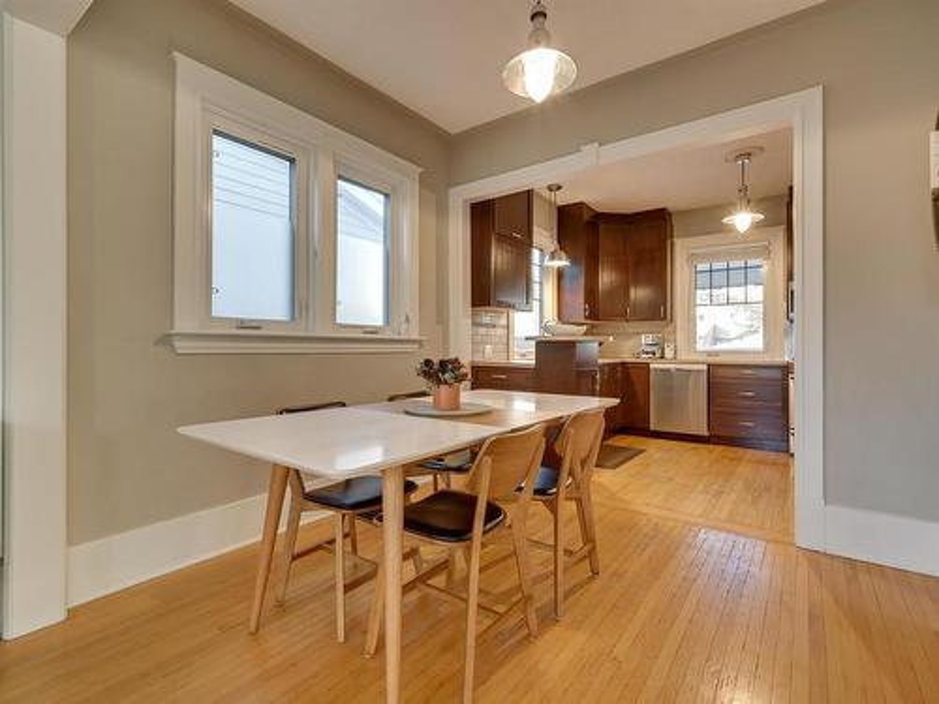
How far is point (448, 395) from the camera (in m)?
1.990
